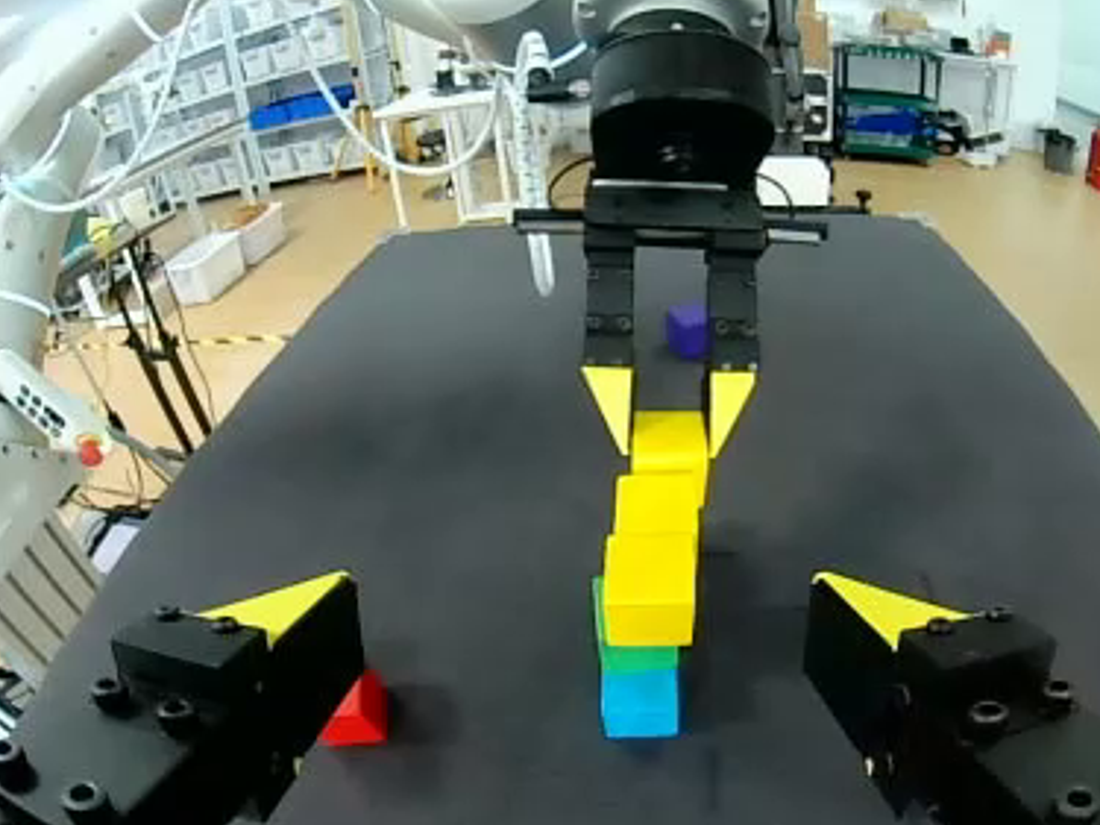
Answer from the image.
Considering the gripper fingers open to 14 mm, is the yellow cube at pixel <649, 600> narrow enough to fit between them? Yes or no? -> no
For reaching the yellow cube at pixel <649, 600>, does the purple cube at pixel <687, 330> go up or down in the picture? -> down
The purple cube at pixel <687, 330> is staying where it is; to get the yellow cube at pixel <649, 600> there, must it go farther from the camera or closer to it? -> farther
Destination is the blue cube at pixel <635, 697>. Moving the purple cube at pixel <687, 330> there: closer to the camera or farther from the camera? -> closer
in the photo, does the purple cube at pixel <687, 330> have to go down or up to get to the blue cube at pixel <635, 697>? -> down
